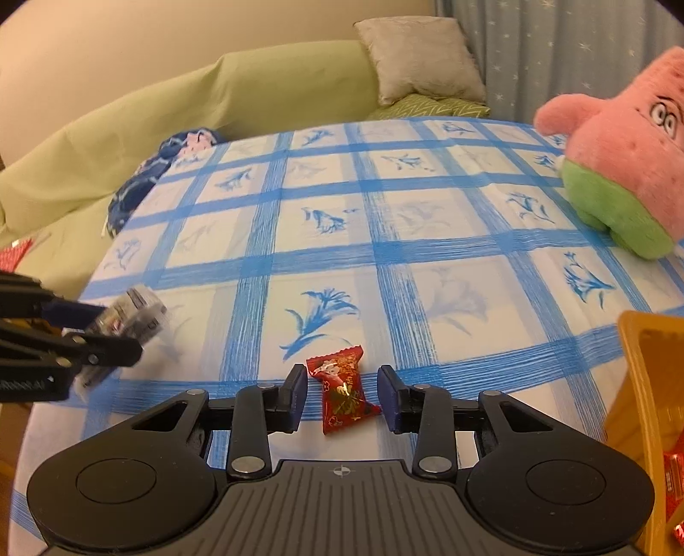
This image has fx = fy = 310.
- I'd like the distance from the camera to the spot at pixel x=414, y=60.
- 89.6 centimetres.
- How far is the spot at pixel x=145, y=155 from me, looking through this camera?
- 115.8 centimetres.
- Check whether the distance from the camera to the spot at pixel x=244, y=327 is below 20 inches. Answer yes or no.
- Yes.
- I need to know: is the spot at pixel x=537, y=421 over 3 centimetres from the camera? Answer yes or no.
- Yes.
